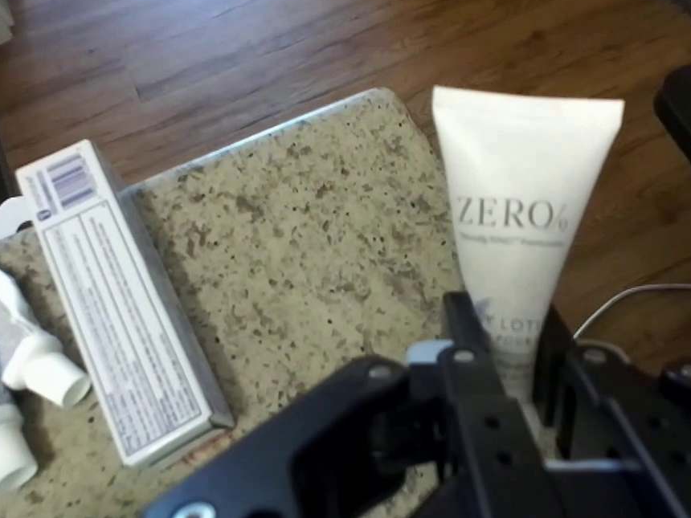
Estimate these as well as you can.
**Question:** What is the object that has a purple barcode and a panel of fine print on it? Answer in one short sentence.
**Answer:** It is a long white cardboard box.

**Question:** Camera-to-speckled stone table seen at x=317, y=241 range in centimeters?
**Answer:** Roughly 27.4 centimeters.

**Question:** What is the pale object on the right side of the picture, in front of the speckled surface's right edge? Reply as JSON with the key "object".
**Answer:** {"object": "white lotion tube"}

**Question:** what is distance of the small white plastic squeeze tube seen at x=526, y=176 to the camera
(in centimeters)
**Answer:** About 13.3 centimeters from the camera.

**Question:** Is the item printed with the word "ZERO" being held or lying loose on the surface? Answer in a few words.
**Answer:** Held in the gripper

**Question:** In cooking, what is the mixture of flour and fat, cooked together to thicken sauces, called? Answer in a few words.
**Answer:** A roux

